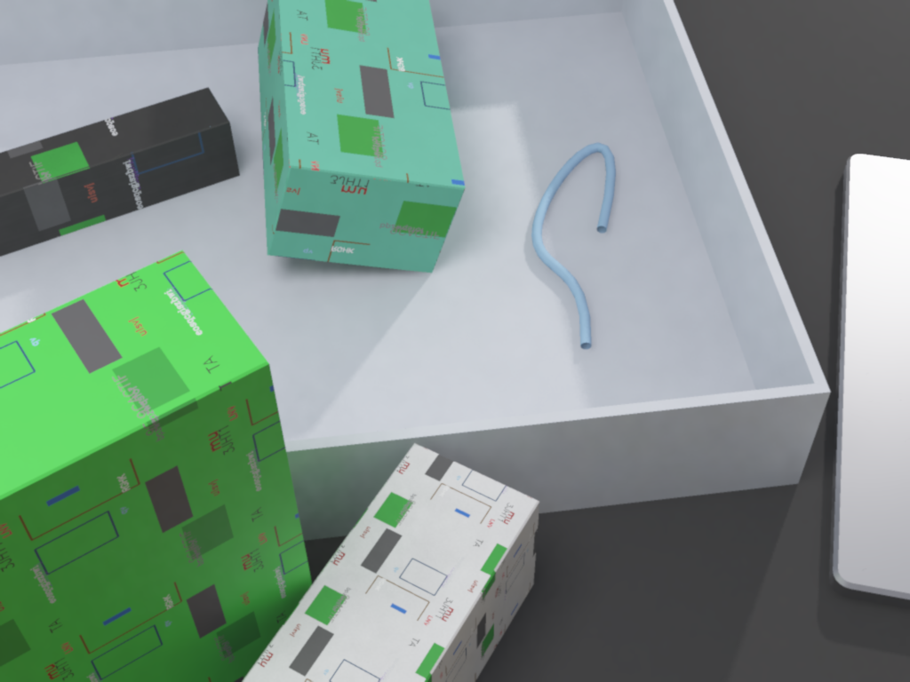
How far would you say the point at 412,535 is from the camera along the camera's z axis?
0.54 m

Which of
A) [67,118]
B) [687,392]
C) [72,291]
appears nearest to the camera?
[687,392]

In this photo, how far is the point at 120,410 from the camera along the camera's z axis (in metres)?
0.40

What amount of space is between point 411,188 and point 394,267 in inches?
2.38

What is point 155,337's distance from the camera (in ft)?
1.38

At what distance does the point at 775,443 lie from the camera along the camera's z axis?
1.990 feet

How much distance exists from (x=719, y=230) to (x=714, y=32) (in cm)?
22.8

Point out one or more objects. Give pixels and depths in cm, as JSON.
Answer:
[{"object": "box", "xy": [356, 133], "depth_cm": 68.5}]

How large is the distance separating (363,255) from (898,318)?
0.964 ft

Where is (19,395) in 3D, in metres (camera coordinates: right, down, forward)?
(-0.139, 0.017, 0.407)

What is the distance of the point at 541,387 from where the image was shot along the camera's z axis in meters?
0.67

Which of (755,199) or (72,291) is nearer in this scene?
(72,291)

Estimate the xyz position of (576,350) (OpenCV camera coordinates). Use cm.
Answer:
(6.6, 0.5, 69.0)

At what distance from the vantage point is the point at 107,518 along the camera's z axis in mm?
418

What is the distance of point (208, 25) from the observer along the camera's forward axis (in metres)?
0.85

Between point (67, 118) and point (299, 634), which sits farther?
point (67, 118)

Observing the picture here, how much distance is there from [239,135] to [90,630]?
42.3cm

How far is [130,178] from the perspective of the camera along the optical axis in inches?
29.26
